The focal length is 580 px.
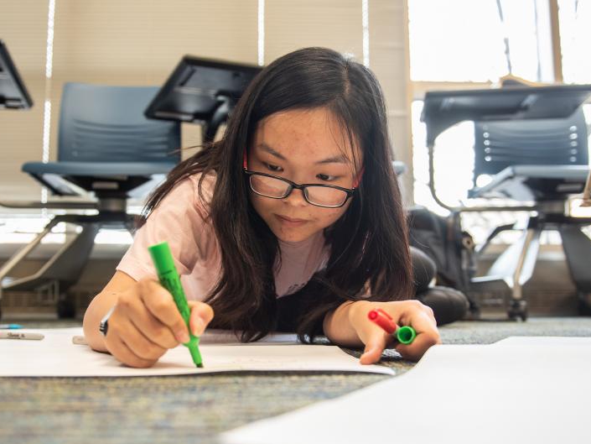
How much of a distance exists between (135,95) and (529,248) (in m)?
1.64

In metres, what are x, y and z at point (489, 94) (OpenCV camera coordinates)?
(0.64, -0.42, 2.00)

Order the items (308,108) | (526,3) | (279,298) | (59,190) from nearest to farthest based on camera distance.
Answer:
(308,108) < (279,298) < (59,190) < (526,3)

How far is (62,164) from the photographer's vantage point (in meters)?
1.83

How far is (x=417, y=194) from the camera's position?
111 inches

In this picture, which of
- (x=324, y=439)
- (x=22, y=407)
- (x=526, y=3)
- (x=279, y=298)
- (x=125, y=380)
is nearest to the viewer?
(x=324, y=439)

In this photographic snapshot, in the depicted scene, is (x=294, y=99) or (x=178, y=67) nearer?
(x=294, y=99)

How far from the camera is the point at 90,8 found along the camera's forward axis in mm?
2802

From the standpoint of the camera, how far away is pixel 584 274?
231 cm

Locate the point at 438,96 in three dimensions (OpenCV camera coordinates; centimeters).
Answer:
(47, -41, 198)

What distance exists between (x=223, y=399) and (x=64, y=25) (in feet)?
9.25

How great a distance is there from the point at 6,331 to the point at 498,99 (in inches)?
67.8

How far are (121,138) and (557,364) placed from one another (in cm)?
203

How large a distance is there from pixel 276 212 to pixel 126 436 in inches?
20.2

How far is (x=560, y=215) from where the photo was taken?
7.48ft

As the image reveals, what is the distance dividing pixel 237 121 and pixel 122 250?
2034 millimetres

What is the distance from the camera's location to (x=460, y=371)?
1.49 feet

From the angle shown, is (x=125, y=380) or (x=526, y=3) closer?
(x=125, y=380)

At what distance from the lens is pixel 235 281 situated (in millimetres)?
778

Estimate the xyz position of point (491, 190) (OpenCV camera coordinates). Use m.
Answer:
(0.71, -0.11, 2.18)

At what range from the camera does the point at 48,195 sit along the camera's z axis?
2.61 meters

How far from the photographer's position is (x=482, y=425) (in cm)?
29

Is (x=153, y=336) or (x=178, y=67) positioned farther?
(x=178, y=67)
